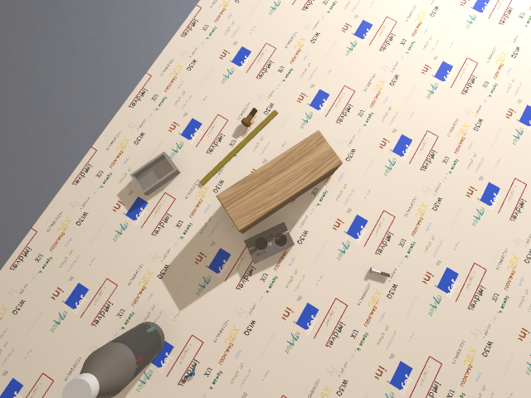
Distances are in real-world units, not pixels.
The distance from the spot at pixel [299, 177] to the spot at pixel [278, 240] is 11.8 centimeters.
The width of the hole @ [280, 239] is 2.0 centimeters.
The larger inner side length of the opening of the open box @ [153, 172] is 6.1 centimeters.
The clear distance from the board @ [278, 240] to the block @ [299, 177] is 1.2 centimeters.
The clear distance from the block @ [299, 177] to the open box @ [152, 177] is 9.2 centimeters.
